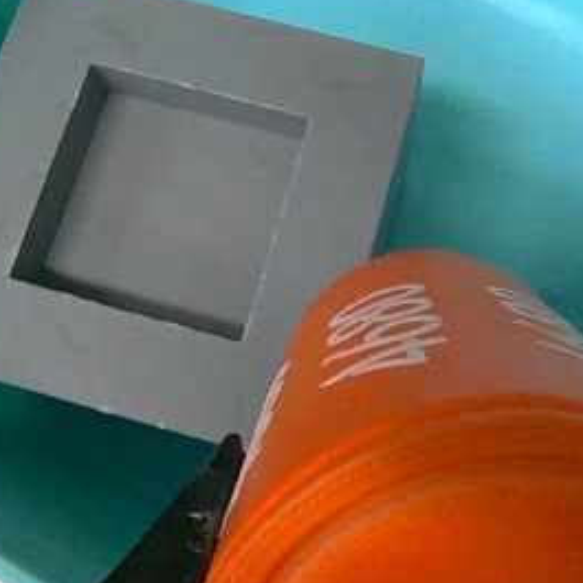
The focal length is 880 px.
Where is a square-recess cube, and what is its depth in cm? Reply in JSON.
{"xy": [174, 166], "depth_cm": 19.1}
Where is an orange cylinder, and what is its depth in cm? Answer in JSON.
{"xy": [489, 573], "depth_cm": 5.9}
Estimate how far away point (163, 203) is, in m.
0.189
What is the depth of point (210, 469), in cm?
9.0
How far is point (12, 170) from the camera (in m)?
0.177
